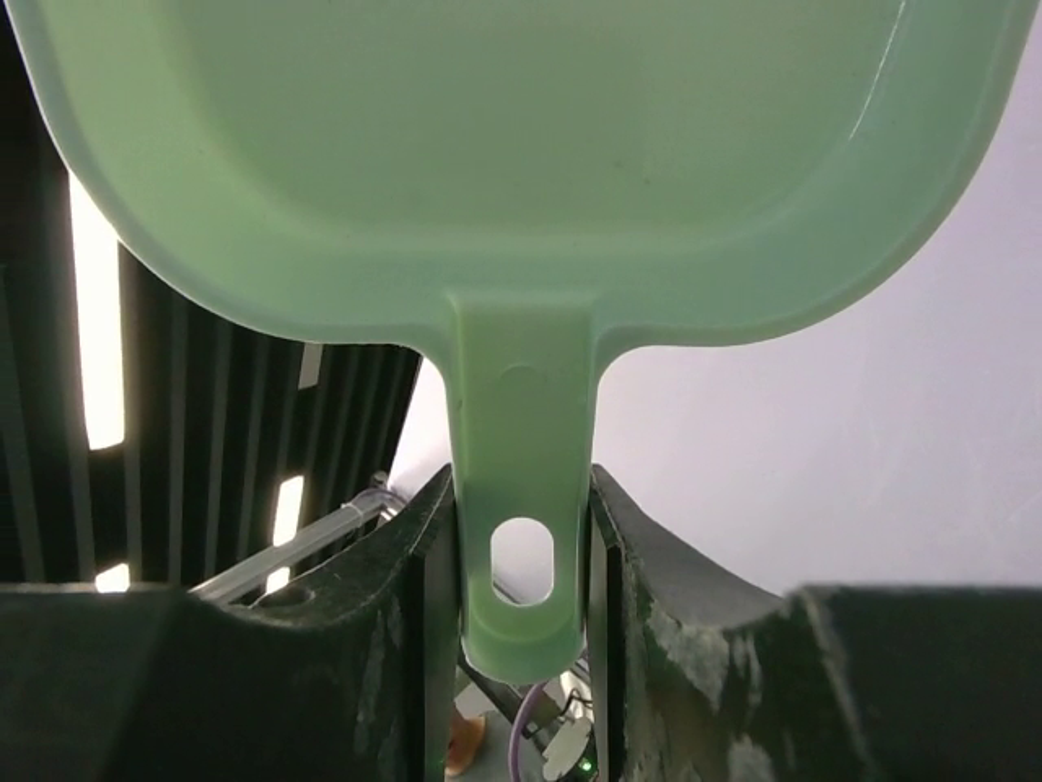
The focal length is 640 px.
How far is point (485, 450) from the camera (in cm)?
11.8
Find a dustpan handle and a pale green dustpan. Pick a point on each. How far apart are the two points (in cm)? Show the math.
Dustpan handle: at (518, 383), depth: about 11.2 cm
Pale green dustpan: at (523, 191), depth: about 12.1 cm
Difference in the image plane: about 3.7 cm
Depth difference = 12.1 - 11.2 = 0.9 cm
Distance = sqrt(difference in the image plane^2 + depth difference^2) = sqrt(3.7^2 + 0.9^2) = 3.8 cm
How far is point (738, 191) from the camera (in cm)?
12.0
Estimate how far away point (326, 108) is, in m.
0.114
